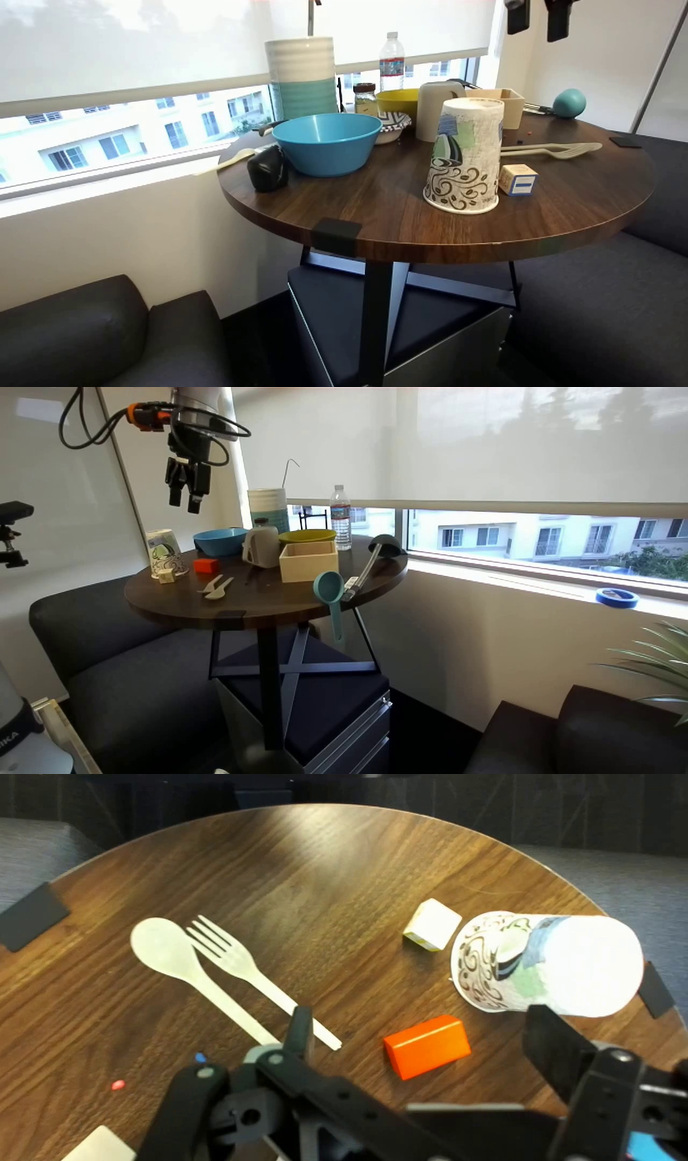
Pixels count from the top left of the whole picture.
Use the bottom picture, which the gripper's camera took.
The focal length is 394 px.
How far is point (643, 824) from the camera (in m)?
1.26
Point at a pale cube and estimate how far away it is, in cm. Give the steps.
Pixel: (433, 924)
Endpoints: (420, 945), (444, 905)
Size in pixels = √((444 − 420)² + (945 − 905)²) = 47 px
True size ≈ 3.6 cm
Depth = focal length × true size ÷ size in pixels = 394 × 3.6 ÷ 47 = 30.2 cm
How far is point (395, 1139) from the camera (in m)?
0.08
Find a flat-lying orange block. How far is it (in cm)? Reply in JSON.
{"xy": [426, 1047], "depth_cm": 30.8}
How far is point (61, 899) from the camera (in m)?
0.29
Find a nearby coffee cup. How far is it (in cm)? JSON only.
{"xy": [502, 961], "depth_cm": 27.5}
